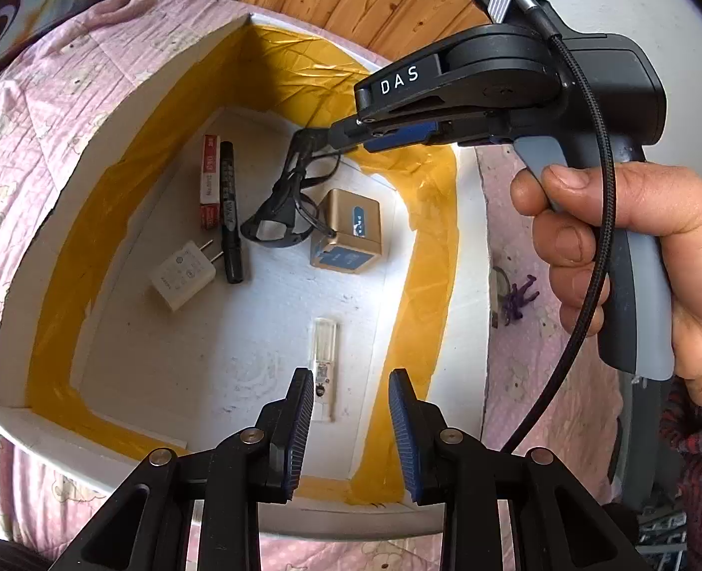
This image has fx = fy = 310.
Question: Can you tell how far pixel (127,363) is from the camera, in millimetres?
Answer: approximately 169 mm

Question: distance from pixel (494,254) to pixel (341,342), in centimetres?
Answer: approximately 26.9 cm

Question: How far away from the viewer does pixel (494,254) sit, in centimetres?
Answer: approximately 39.7 cm

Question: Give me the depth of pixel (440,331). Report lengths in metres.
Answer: approximately 0.193 m

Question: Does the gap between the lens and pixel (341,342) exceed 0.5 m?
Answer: no

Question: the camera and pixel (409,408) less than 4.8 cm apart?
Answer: no

